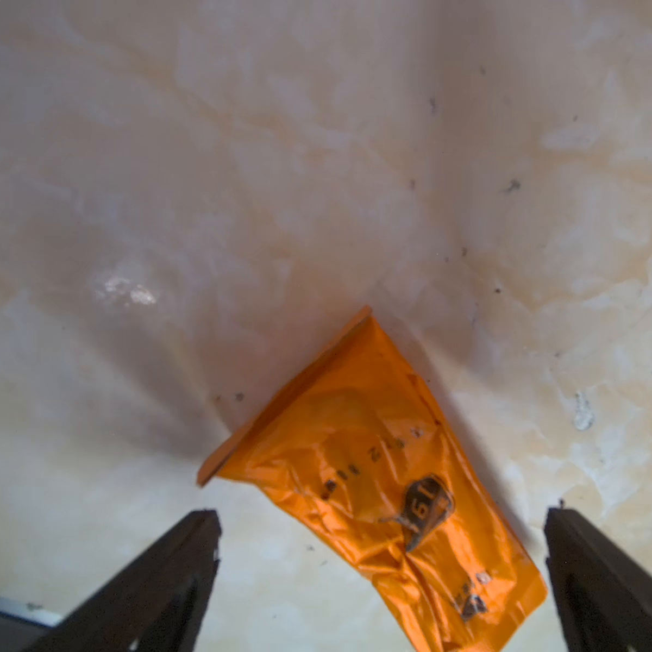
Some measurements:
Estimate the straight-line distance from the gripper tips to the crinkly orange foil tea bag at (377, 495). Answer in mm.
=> Roughly 10 mm.
